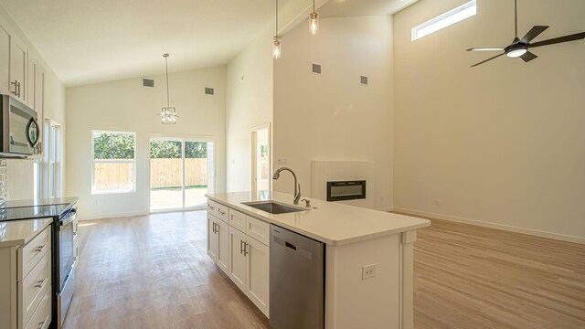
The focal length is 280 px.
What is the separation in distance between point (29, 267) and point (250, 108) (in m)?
4.88

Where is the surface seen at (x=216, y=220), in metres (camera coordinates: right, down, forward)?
(-0.85, 0.63, 3.13)

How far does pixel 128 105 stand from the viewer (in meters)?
6.40

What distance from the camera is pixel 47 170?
4750 millimetres

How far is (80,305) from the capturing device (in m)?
2.48

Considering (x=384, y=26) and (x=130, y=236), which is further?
(x=384, y=26)

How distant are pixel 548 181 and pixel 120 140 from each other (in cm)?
836

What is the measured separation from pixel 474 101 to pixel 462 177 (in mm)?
1517

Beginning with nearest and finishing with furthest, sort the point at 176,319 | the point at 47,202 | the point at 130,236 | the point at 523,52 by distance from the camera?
1. the point at 176,319
2. the point at 47,202
3. the point at 523,52
4. the point at 130,236

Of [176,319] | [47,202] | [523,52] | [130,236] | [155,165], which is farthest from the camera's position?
[155,165]

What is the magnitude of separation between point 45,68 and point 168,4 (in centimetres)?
242

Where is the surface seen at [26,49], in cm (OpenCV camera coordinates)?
(-279, -120, 294)

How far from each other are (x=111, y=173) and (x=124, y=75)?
218 cm

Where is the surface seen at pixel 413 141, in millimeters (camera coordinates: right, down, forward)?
(2877, -554, 6660)

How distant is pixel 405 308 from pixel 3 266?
2280 mm

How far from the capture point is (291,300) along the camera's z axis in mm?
1752

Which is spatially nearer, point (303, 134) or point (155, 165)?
point (303, 134)

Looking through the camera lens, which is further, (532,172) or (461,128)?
(461,128)

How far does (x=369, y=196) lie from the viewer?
6.57m

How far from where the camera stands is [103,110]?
6152mm

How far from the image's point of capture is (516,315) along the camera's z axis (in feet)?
7.46

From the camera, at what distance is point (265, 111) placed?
18.1 ft

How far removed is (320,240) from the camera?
151cm
